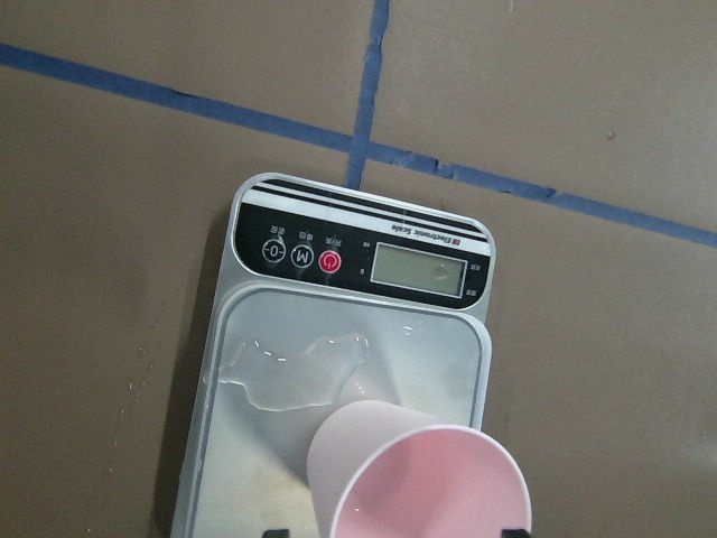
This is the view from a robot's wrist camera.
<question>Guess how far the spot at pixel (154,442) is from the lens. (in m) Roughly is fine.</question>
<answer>0.27 meters.</answer>
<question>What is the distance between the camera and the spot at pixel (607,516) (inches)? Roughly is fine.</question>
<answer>About 14 inches.</answer>
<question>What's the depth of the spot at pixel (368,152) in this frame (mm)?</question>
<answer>Around 298 millimeters.</answer>
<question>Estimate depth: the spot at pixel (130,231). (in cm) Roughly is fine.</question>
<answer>26 centimeters, roughly.</answer>
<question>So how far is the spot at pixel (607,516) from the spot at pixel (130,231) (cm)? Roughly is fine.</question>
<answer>About 35 centimeters apart.</answer>
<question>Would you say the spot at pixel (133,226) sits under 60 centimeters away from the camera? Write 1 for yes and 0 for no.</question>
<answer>1</answer>
